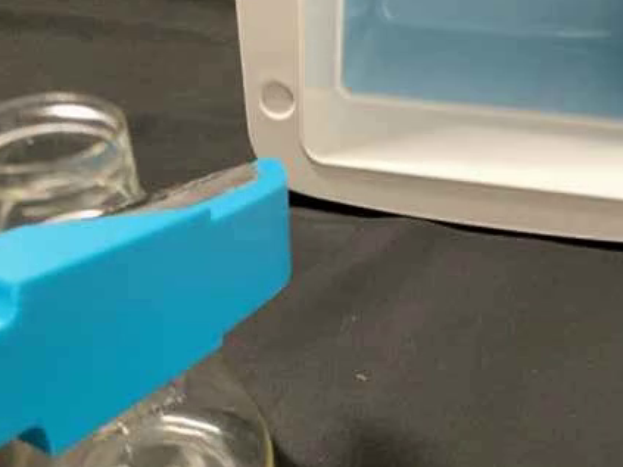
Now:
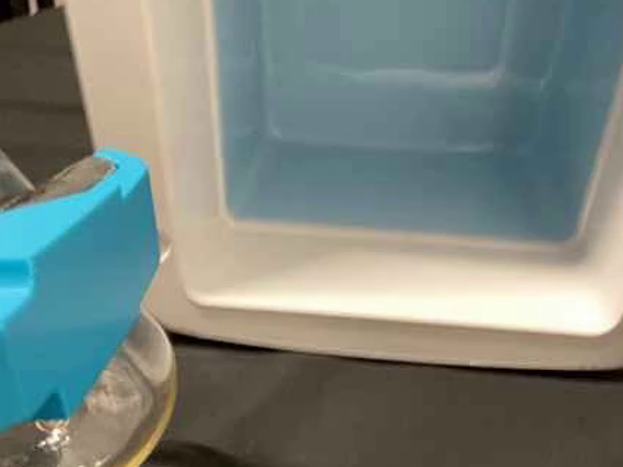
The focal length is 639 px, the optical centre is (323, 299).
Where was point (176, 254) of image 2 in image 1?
[298, 114]
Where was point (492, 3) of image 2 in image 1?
out of view
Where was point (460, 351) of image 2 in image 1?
[569, 222]
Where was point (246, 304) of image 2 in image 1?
[362, 166]
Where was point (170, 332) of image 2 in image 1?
[285, 195]
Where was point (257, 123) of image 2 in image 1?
[370, 2]
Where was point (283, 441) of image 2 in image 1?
[393, 290]
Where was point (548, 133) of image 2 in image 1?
out of view
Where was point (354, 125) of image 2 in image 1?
[467, 9]
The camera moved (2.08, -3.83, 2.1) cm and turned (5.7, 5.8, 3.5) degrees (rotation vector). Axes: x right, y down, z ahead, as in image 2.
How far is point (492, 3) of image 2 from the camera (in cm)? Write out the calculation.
In image 1: out of view, so can't triangulate
Depth: about 41.2 cm
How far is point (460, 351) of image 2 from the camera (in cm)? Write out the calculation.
In image 1: (569, 222)
Lens distortion: small
Corrected for the turn = (569, 222) rotated by (-5.7, -5.8, -3.5) degrees = (493, 275)
Parallax in y = 275 - 351 = -76 px
Pixels from centre = 275 - 299 = -24 px
Depth = (focal length * move down - pixels from centre * move ahead) / parallax = (639 * (-3.83) - (-24) * 2.1) / (-76) = (-2447.37 - (-50.4)) / (-76) = -2396.97 / (-76) = 31.5 cm
